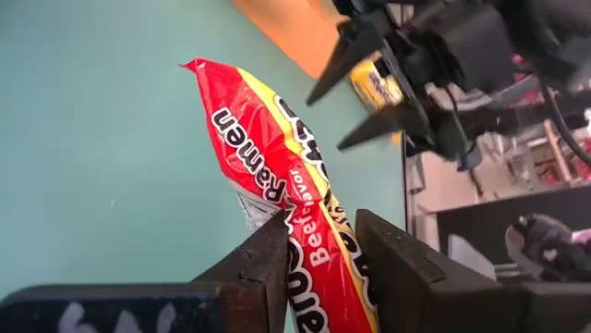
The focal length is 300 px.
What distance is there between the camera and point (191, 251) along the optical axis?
0.203 m

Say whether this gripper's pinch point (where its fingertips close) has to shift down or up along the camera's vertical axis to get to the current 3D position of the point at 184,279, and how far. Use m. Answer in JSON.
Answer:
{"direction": "down", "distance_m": 0.053}

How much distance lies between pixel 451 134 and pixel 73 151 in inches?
10.64

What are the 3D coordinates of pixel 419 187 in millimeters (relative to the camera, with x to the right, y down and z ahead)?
(986, 143, 2420)

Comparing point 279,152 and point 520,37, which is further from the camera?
point 520,37

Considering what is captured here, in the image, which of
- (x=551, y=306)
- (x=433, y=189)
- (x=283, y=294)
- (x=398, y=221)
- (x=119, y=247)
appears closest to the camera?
(x=551, y=306)

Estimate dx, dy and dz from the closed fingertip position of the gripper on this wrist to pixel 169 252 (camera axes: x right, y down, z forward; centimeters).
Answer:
(-9.3, 3.4, 8.4)

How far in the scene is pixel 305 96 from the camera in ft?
1.175

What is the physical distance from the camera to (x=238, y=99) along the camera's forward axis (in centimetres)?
10.6

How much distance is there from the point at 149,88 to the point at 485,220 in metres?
2.392

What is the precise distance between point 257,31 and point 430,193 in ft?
8.331

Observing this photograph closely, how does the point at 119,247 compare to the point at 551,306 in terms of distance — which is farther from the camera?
the point at 119,247

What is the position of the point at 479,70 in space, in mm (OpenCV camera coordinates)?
(120, -65, 196)

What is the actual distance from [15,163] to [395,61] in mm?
252

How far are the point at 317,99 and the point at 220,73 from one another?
0.451 ft

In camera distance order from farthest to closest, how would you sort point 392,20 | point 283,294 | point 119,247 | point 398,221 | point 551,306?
point 398,221, point 392,20, point 119,247, point 283,294, point 551,306

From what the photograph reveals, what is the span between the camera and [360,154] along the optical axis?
413 millimetres

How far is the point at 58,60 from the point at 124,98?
3.9 cm

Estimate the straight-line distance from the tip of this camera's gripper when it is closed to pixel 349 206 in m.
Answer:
0.247

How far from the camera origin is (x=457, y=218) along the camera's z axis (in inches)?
89.20

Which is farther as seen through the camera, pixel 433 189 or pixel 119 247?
pixel 433 189

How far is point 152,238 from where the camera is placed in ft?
0.619

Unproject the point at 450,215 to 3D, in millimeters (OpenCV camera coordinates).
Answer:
(1189, 355, 2328)

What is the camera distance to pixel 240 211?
0.241 metres

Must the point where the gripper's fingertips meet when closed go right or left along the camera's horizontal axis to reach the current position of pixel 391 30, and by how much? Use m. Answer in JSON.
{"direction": "right", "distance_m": 0.058}

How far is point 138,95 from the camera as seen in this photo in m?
0.210

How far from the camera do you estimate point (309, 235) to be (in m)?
0.084
